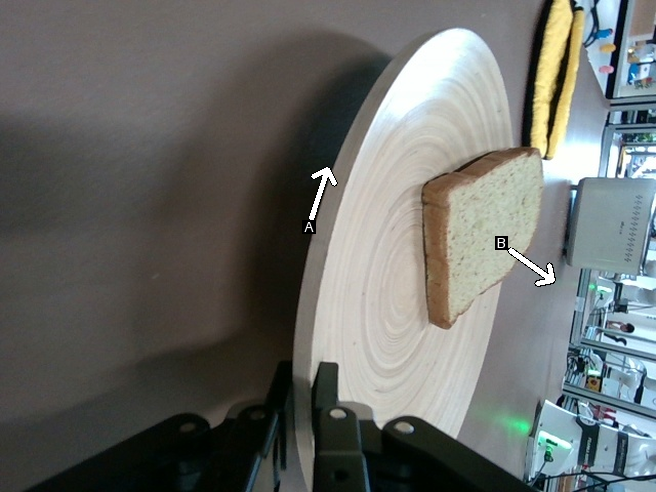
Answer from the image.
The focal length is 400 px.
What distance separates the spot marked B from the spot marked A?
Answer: 0.980 metres
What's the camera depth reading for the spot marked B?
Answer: 1.006 metres
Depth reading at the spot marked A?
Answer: 0.215 metres
